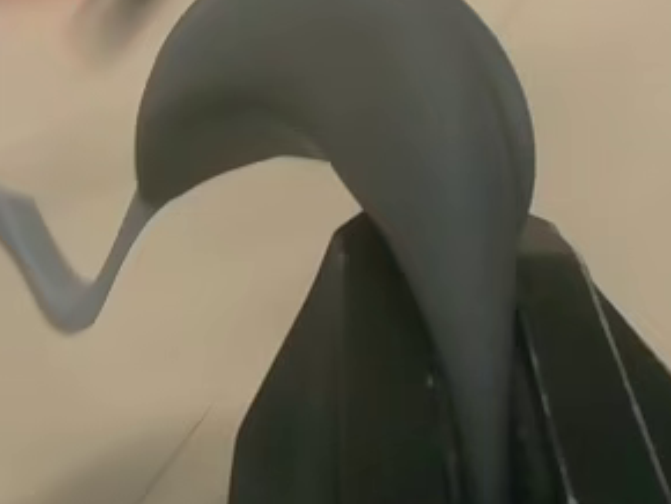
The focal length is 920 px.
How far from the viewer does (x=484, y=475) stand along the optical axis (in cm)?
6.4

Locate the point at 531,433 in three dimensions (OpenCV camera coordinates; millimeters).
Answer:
(13, 12, 63)

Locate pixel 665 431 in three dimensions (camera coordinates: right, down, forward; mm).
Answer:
(22, 12, 62)

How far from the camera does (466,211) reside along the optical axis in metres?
0.072

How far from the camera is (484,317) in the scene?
6.8 centimetres

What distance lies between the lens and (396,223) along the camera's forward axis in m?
0.073

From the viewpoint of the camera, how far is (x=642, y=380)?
0.065 metres

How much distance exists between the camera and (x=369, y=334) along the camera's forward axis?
6.6 cm

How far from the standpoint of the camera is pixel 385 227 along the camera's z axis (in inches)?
2.90

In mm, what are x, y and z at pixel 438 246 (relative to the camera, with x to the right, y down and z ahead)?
(8, -1, 71)

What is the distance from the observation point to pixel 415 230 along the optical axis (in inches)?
2.85

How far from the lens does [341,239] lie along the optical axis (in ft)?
0.242
